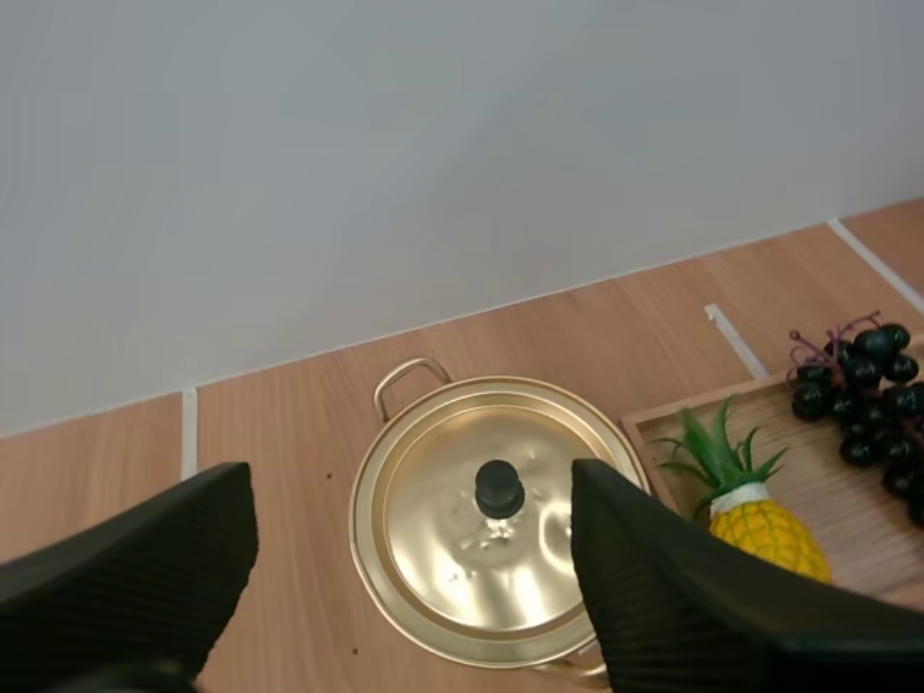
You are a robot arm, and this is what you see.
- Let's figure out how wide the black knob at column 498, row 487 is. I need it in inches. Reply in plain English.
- From the image, the width of the black knob at column 498, row 487 is estimated at 1.0 inches.
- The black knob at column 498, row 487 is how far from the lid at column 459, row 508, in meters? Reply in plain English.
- A straight line from the lid at column 459, row 508 to the black knob at column 498, row 487 would be 0.033 meters long.
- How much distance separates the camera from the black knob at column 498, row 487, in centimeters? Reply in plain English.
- Measured from the camera, the black knob at column 498, row 487 is 29.7 centimeters away.
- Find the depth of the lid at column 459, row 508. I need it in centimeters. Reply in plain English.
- In camera coordinates, the lid at column 459, row 508 has a depth of 31.6 centimeters.
